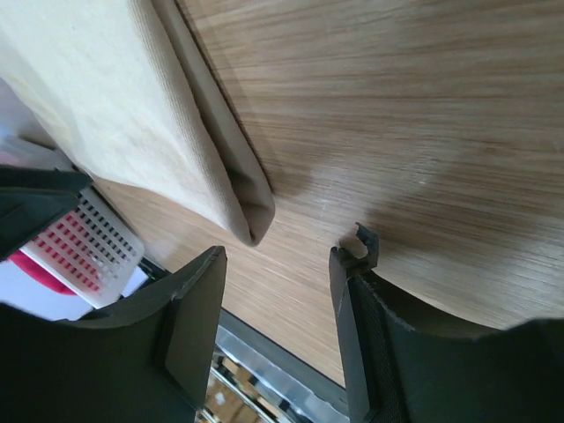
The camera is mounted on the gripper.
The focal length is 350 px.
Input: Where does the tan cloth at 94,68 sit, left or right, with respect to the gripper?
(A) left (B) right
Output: A
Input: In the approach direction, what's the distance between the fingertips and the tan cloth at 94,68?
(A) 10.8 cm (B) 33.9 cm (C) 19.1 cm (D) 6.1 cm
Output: D
